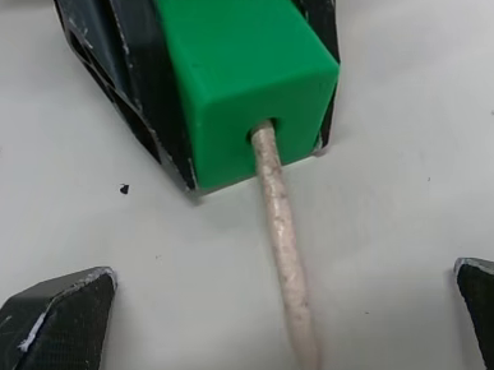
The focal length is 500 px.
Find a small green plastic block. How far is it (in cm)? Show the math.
Pixel: (253, 64)
Edge pixels: (180, 94), (333, 59)
Size in the image = √((333 − 180)² + (94 − 59)²) = 157 px
Physical size ≈ 2.9 cm
Depth = focal length × physical size ÷ size in the image = 500 × 2.9 ÷ 157 = 9.2 cm
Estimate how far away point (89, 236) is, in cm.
10.8
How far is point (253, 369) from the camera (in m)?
0.10
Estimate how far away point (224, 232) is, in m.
0.11
